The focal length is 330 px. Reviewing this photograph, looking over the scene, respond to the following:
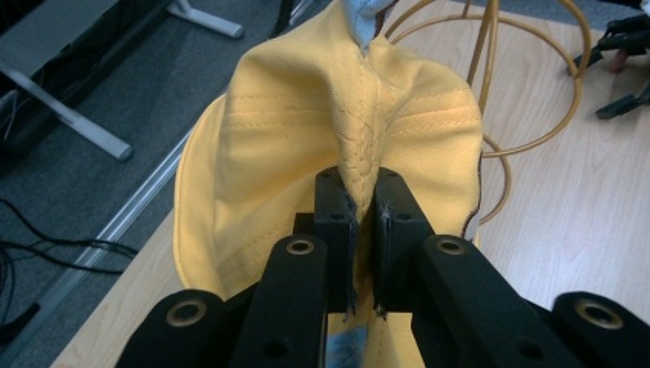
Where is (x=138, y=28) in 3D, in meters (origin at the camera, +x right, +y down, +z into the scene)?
(-0.962, -0.805, 1.702)

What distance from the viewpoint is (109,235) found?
1182 millimetres

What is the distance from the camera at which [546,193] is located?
0.40 metres

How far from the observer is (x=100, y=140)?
134.4 cm

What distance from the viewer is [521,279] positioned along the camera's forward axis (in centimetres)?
36.4

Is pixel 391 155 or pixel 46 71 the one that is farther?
pixel 46 71

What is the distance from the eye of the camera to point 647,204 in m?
0.38

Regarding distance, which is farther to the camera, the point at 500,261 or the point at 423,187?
the point at 500,261

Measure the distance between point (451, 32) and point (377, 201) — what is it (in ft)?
1.82

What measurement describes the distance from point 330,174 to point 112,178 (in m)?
1.45

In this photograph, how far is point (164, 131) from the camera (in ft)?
4.46

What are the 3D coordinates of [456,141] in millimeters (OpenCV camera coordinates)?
(52, -17, 132)

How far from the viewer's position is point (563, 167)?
414 mm

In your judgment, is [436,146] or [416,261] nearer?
[416,261]

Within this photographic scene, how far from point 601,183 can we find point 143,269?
1.935ft

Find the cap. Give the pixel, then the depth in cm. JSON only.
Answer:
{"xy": [307, 154], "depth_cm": 13.3}

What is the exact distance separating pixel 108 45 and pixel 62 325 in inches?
52.89

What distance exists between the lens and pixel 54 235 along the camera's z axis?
122.3 cm
